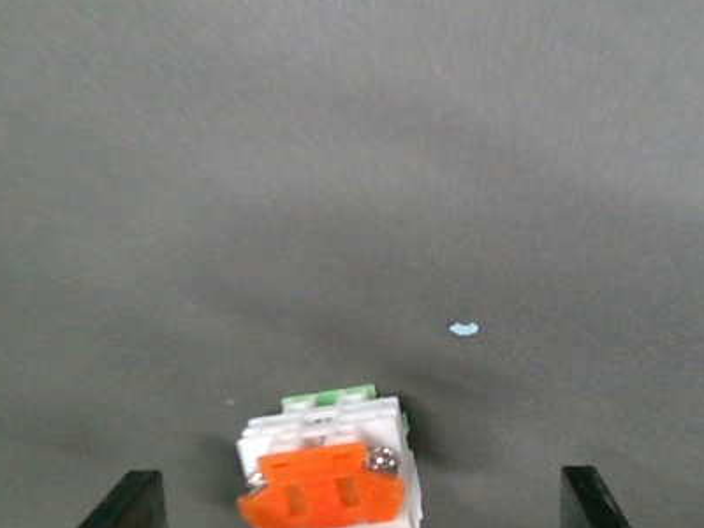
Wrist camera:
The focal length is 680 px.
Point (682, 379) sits 16.5 centimetres from the camera.
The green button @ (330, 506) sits 14.9 centimetres from the camera.
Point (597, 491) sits 13.1 centimetres from the camera.
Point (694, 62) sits 14.5 centimetres from the camera.
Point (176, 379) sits 18.0 centimetres from the camera.
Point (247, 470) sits 15.8 centimetres from the camera.
